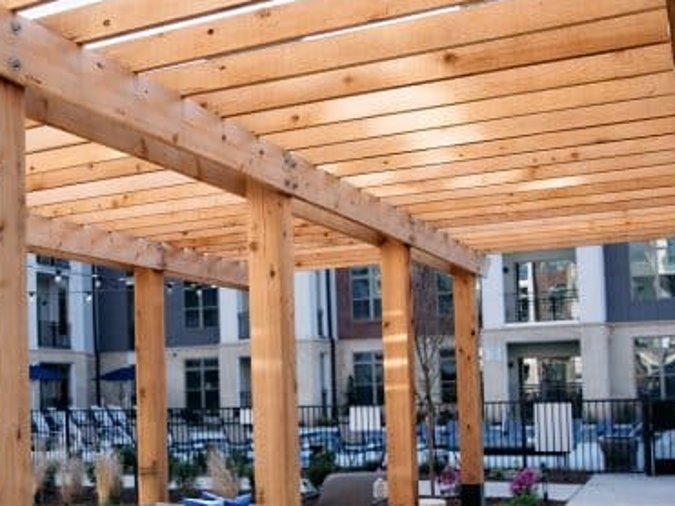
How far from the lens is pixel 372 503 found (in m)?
8.38

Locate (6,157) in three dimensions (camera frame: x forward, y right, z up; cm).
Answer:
(325, -116, 34)

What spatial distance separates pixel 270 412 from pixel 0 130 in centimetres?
241

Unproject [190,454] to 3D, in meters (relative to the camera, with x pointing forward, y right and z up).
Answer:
(15.55, -2.47, -3.38)

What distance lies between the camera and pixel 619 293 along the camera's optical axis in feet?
87.2

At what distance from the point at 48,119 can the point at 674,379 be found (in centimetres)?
2440

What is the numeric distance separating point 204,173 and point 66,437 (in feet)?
42.6

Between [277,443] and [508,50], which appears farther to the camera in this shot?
[277,443]

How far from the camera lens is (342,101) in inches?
192

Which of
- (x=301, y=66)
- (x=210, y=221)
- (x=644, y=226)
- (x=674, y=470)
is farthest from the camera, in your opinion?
(x=674, y=470)

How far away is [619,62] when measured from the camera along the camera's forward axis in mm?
4557

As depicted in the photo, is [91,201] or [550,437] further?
[550,437]

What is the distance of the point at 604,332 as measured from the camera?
2587 centimetres

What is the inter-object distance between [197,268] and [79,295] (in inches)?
880

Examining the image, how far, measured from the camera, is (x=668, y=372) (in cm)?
2609

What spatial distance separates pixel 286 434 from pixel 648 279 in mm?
22981

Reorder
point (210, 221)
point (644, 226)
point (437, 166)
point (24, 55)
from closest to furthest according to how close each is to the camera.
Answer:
point (24, 55)
point (437, 166)
point (210, 221)
point (644, 226)

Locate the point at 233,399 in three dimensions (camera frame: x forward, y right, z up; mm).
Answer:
(28404, -3147, -4451)

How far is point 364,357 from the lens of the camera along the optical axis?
2835cm

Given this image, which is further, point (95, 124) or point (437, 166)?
point (437, 166)

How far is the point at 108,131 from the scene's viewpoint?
4.35 metres

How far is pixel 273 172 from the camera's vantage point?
17.5 feet

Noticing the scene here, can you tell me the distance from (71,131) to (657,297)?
24243 mm
